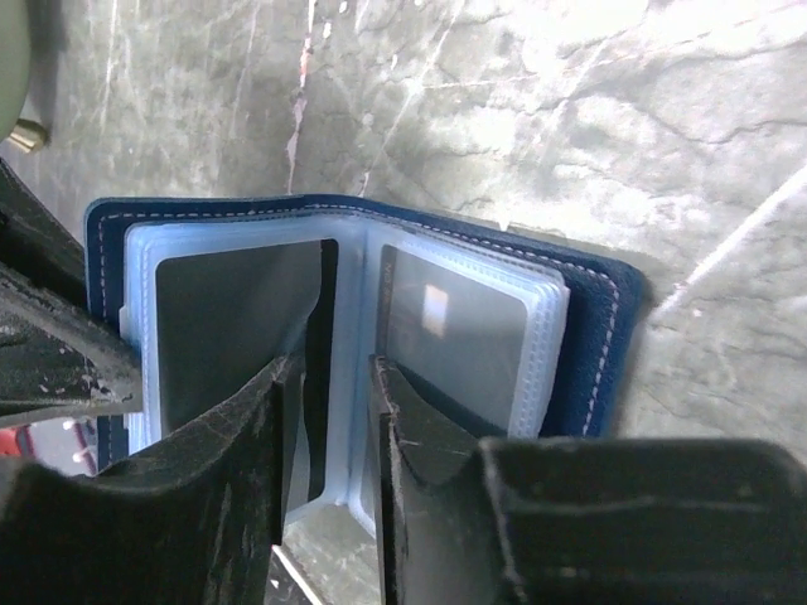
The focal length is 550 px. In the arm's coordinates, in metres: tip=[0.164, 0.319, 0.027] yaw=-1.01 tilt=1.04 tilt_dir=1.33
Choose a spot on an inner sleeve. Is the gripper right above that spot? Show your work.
Inner sleeve: at (348, 303)
Going straight down, the gripper lands at: (361, 361)
Gap right in the picture ~ -0.004 m
Gap up in the picture ~ 0.017 m
Picture right, in the arm's axes = (cos(yaw), sin(yaw)) = (cos(-1.01), sin(-1.01)) = (0.532, -0.847)
Picture up, in the arm's axes = (-sin(yaw), cos(yaw)) = (0.847, 0.532)
Move = gap right * picture right + gap up * picture up = -0.004 * (0.532, -0.847) + 0.017 * (0.847, 0.532) = (0.012, 0.012) m
Goal = tip + move = (0.164, 0.319) + (0.012, 0.012) = (0.176, 0.331) m
Length of the move = sqrt(0.012**2 + 0.012**2) = 0.017 m
Lined up (within 0.02 m)? 0.017 < 0.02, so yes
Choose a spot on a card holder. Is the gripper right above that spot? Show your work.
Card holder: at (599, 340)
Going straight down, the gripper lands at: (361, 361)
Gap right in the picture ~ 0.064 m
Gap up in the picture ~ 0.019 m
Picture right, in the arm's axes = (cos(yaw), sin(yaw)) = (cos(-1.01), sin(-1.01)) = (0.532, -0.847)
Picture up, in the arm's axes = (-sin(yaw), cos(yaw)) = (0.847, 0.532)
Move = gap right * picture right + gap up * picture up = 0.064 * (0.532, -0.847) + 0.019 * (0.847, 0.532) = (0.050, -0.044) m
Goal = tip + move = (0.164, 0.319) + (0.050, -0.044) = (0.214, 0.275) m
Length of the move = sqrt(0.050**2 + (-0.044)**2) = 0.067 m
Lined up (within 0.02 m)? 0.067 >= 0.02, so no
